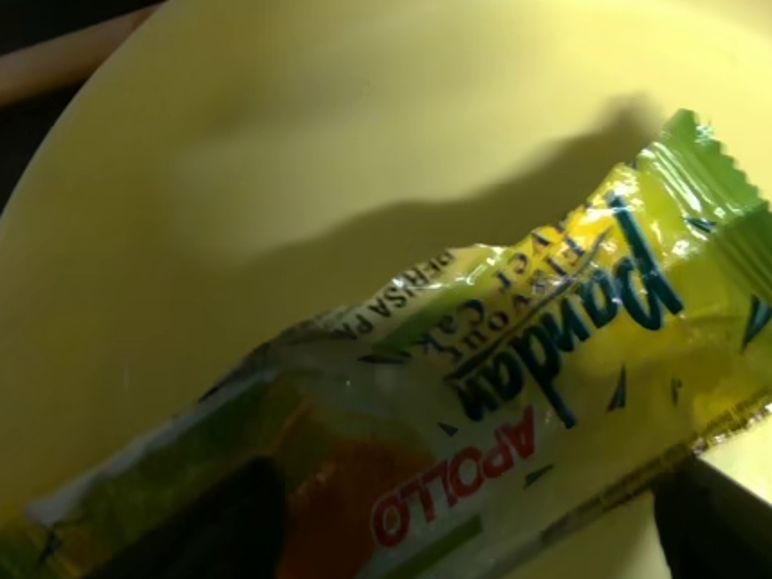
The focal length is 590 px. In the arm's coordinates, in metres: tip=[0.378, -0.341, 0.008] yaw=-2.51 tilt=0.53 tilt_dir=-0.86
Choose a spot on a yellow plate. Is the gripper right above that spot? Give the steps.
Yellow plate: pixel (359, 109)
Where the gripper would land: (457, 486)
Gap right in the picture ≈ -0.018 m
Gap up in the picture ≈ 0.064 m
Picture right, in the arm's axes = (cos(yaw), sin(yaw)) = (cos(-2.51), sin(-2.51)) = (-0.807, -0.590)
Picture up, in the arm's axes = (-sin(yaw), cos(yaw)) = (0.590, -0.807)
Move = gap right × picture right + gap up × picture up = -0.018 × (-0.807, -0.590) + 0.064 × (0.590, -0.807) = (0.052, -0.041) m
Goal = tip + move = (0.378, -0.341) + (0.052, -0.041) = (0.430, -0.382) m
Length of the move = √(0.052² + (-0.041)²) = 0.066 m
Lined up (within 0.02 m)? 0.066 ≥ 0.02, so no
